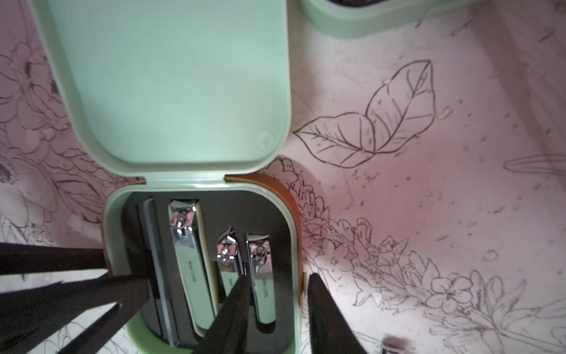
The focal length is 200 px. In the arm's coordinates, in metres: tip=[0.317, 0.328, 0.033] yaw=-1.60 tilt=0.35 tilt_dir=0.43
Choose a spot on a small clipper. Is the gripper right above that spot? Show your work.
Small clipper: pixel (261, 275)
Spot straight below the gripper: (282, 273)
Error right in the picture ≈ -0.012 m
Error up in the picture ≈ -0.002 m
Picture right, in the arm's axes = (cos(yaw), sin(yaw)) = (cos(-1.60), sin(-1.60)) = (-0.029, -1.000)
Picture up, in the arm's axes = (-sin(yaw), cos(yaw)) = (1.000, -0.029)
Move = error right · picture right + error up · picture up = -0.012 · (-0.029, -1.000) + (-0.002) · (1.000, -0.029) = (-0.002, 0.012) m
New position = tip + move = (0.317, 0.328) + (-0.002, 0.012) = (0.315, 0.340) m
Length of the move = √((-0.002)² + 0.012²) = 0.012 m
Lined up (within 0.02 m)? 0.012 < 0.02, so yes
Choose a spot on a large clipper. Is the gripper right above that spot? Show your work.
Large clipper: pixel (189, 261)
Spot straight below the gripper: (282, 273)
Error right in the picture ≈ -0.051 m
Error up in the picture ≈ 0.004 m
Picture right, in the arm's axes = (cos(yaw), sin(yaw)) = (cos(-1.60), sin(-1.60)) = (-0.029, -1.000)
Picture up, in the arm's axes = (-sin(yaw), cos(yaw)) = (1.000, -0.029)
Move = error right · picture right + error up · picture up = -0.051 · (-0.029, -1.000) + 0.004 · (1.000, -0.029) = (0.005, 0.051) m
New position = tip + move = (0.317, 0.328) + (0.005, 0.051) = (0.322, 0.379) m
Length of the move = √(0.005² + 0.051²) = 0.051 m
Lined up (within 0.02 m)? 0.051 ≥ 0.02, so no
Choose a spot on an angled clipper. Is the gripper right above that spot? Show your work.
Angled clipper: pixel (228, 255)
Spot straight below the gripper: (282, 273)
Error right in the picture ≈ -0.028 m
Error up in the picture ≈ 0.008 m
Picture right, in the arm's axes = (cos(yaw), sin(yaw)) = (cos(-1.60), sin(-1.60)) = (-0.029, -1.000)
Picture up, in the arm's axes = (-sin(yaw), cos(yaw)) = (1.000, -0.029)
Move = error right · picture right + error up · picture up = -0.028 · (-0.029, -1.000) + 0.008 · (1.000, -0.029) = (0.009, 0.028) m
New position = tip + move = (0.317, 0.328) + (0.009, 0.028) = (0.326, 0.356) m
Length of the move = √(0.009² + 0.028²) = 0.029 m
Lined up (within 0.02 m)? 0.029 ≥ 0.02, so no
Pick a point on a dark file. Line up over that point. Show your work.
Dark file: pixel (160, 269)
Spot straight below the gripper: (282, 273)
Error right in the picture ≈ -0.072 m
Error up in the picture ≈ -0.005 m, after correcting for the viewing angle (in raw pixels, the point is above the landing spot)
Picture right, in the arm's axes = (cos(yaw), sin(yaw)) = (cos(-1.60), sin(-1.60)) = (-0.029, -1.000)
Picture up, in the arm's axes = (-sin(yaw), cos(yaw)) = (1.000, -0.029)
Move = error right · picture right + error up · picture up = -0.072 · (-0.029, -1.000) + (-0.005) · (1.000, -0.029) = (-0.003, 0.072) m
New position = tip + move = (0.317, 0.328) + (-0.003, 0.072) = (0.314, 0.400) m
Length of the move = √((-0.003)² + 0.072²) = 0.072 m
Lined up before the move (within 0.02 m)? 0.072 ≥ 0.02, so no
